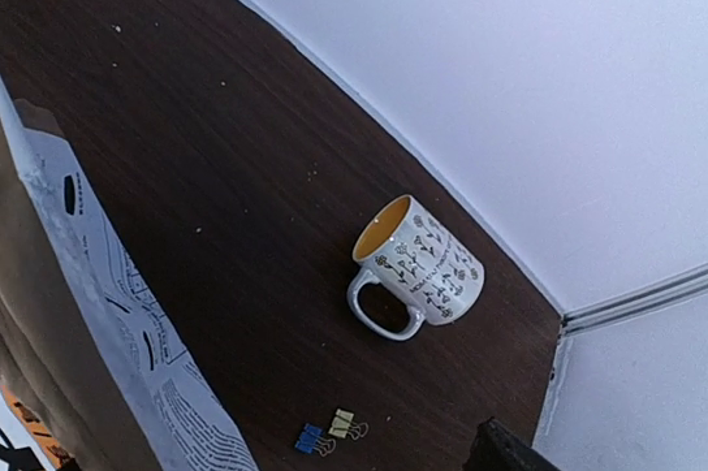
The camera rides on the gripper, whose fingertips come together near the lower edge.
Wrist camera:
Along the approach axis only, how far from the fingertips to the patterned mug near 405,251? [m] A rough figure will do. 0.29 metres forward.
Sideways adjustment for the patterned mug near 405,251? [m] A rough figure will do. 0.10 metres to the right, approximately.
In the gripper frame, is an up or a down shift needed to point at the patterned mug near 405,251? Move down.
